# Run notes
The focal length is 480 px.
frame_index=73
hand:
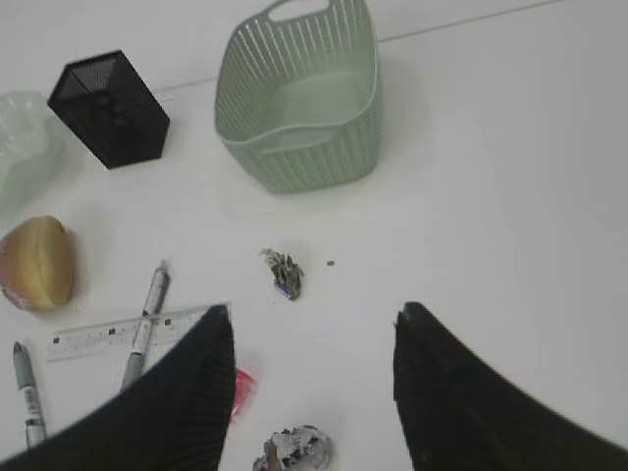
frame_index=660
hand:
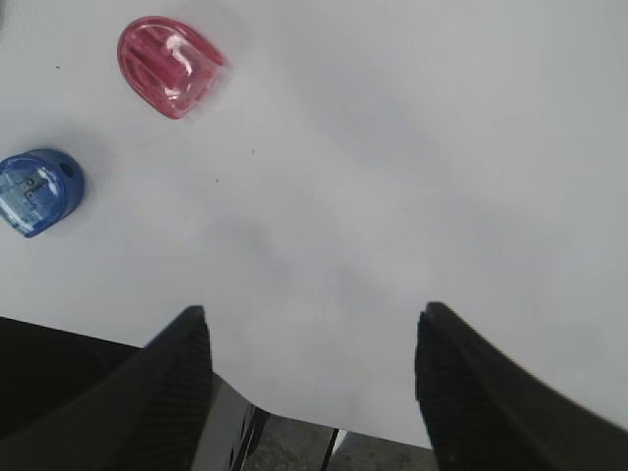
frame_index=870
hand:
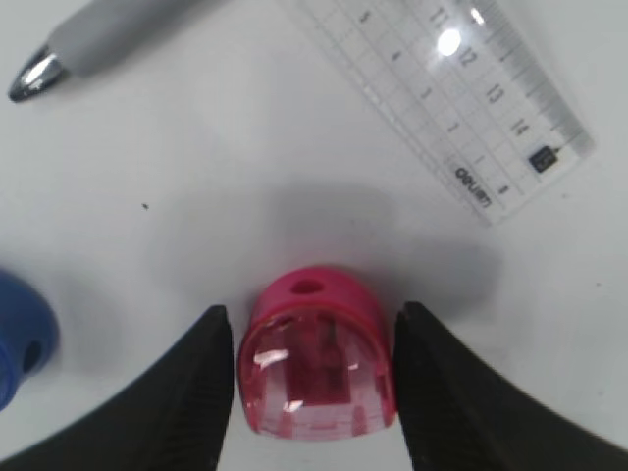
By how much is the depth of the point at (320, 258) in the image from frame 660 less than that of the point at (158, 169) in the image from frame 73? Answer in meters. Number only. 0.306
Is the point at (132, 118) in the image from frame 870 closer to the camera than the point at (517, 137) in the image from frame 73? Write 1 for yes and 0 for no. 1
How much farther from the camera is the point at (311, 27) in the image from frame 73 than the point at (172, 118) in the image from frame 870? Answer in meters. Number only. 0.420
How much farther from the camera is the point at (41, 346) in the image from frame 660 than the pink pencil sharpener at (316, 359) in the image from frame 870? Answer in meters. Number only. 0.166
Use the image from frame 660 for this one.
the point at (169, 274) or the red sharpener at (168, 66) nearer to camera red sharpener at (168, 66)
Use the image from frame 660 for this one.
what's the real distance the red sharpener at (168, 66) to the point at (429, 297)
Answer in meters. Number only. 0.174
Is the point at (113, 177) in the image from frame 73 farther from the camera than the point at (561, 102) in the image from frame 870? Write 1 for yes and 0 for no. 1
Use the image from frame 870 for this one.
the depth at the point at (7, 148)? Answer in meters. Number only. 0.115
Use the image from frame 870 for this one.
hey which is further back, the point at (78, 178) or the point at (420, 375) point at (78, 178)
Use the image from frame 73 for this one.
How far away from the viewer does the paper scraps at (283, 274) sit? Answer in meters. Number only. 0.413
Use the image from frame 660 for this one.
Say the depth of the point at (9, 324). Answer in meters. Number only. 0.271
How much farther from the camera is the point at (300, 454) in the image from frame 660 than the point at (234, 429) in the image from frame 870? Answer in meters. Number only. 1.063
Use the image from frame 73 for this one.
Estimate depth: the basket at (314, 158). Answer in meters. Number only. 0.424
